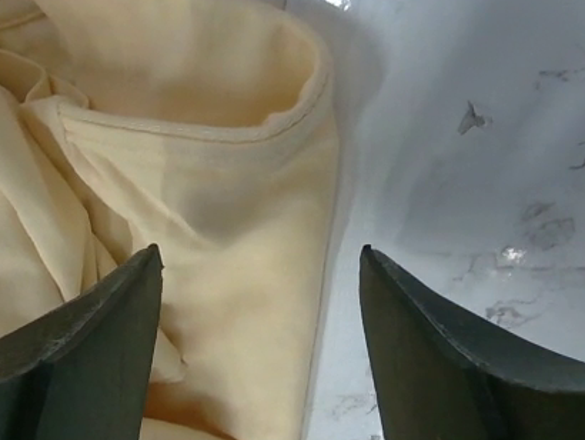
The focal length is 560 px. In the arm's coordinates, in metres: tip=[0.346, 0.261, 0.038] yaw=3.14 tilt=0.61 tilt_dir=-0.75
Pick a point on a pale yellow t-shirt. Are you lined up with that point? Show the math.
Pale yellow t-shirt: at (37, 109)
Going straight down, the gripper lands at: (282, 237)
Error right in the picture ≈ -0.072 m
Error up in the picture ≈ 0.033 m
Picture right, in the arm's axes = (cos(yaw), sin(yaw)) = (cos(3.14), sin(3.14)) = (-1.000, 0.002)
Picture up, in the arm's axes = (-sin(yaw), cos(yaw)) = (-0.002, -1.000)
Move = error right × picture right + error up × picture up = -0.072 × (-1.000, 0.002) + 0.033 × (-0.002, -1.000) = (0.072, -0.033) m
Goal = tip + move = (0.346, 0.261) + (0.072, -0.033) = (0.418, 0.228) m
Length of the move = √(0.072² + (-0.033)²) = 0.079 m
Lined up (within 0.02 m)? 0.079 ≥ 0.02, so no
